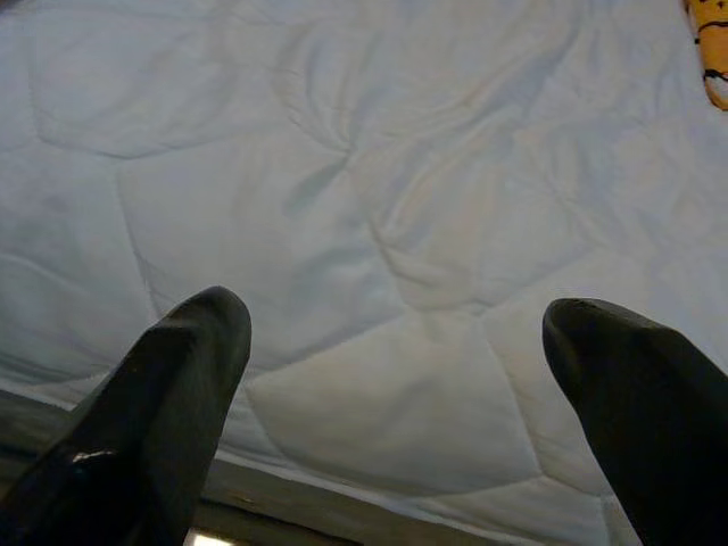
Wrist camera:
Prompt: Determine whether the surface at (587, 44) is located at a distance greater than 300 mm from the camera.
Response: yep

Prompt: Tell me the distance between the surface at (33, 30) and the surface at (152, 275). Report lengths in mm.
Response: Around 148 mm.

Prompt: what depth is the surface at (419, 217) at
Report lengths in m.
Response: Estimated at 0.232 m.

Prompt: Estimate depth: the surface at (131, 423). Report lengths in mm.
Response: Roughly 56 mm.

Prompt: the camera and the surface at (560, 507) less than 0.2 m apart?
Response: nope

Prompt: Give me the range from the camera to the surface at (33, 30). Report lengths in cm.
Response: Somewhere near 23.2 cm.

